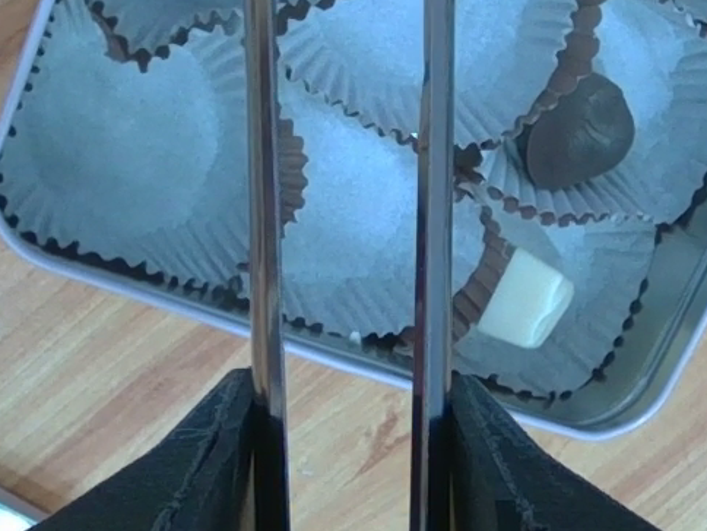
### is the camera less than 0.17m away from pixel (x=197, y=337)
no

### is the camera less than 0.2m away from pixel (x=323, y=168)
no

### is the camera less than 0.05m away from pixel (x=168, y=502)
no

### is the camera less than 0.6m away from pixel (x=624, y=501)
yes

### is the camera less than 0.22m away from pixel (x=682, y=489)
no

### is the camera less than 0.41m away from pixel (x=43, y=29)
yes

